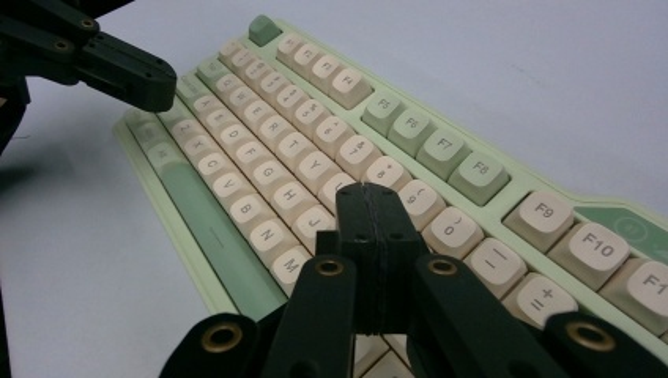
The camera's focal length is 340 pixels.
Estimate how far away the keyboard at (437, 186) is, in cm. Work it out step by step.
Actual span ≈ 25.5 cm
Endpoints: (128, 153), (641, 208)
Apparent span = √((641 - 128)² + (208 - 153)²) = 516 px
Distance = focal length × actual span / apparent span = 340 × 25.5 / 516 = 16.8 cm
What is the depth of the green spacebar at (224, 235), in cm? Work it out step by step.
Actual span ≈ 1.7 cm
Endpoints: (204, 250), (236, 227)
Apparent span = √((236 - 204)² + (250 - 227)²) = 39 px
Distance = focal length × actual span / apparent span = 340 × 1.7 / 39 = 14.8 cm
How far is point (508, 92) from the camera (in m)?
0.212
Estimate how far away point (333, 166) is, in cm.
16.3
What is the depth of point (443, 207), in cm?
14.0
